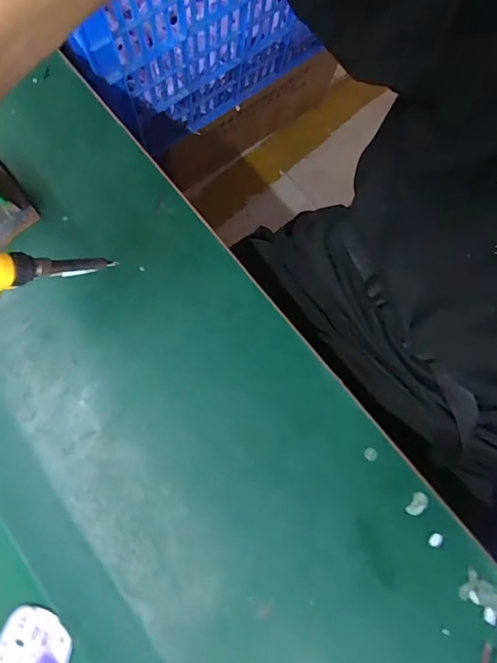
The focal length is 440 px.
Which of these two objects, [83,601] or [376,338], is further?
[376,338]

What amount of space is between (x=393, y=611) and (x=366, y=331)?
226 mm

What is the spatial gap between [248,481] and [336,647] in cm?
13.6

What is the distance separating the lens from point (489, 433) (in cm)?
47.9

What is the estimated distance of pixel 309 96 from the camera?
3.458 ft

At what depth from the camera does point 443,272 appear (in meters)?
0.36

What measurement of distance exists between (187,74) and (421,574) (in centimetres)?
64.0

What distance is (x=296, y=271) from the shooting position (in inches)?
19.00

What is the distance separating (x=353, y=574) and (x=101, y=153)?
0.43 m

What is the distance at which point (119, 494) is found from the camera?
1.335ft

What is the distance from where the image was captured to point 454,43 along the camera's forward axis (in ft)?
0.72

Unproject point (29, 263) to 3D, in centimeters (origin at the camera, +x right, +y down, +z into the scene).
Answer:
(-13.2, -4.5, 24.4)

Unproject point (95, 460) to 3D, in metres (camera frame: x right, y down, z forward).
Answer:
(-0.141, 0.103, 0.404)

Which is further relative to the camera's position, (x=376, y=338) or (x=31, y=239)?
(x=376, y=338)

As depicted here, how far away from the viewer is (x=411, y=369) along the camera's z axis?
457 mm

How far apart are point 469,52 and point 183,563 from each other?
1.369ft

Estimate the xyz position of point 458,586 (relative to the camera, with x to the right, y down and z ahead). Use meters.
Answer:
(0.157, 0.187, 0.424)

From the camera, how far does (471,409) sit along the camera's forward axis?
0.46 metres

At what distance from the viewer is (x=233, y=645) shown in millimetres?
414

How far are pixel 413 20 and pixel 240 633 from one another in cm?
45.1
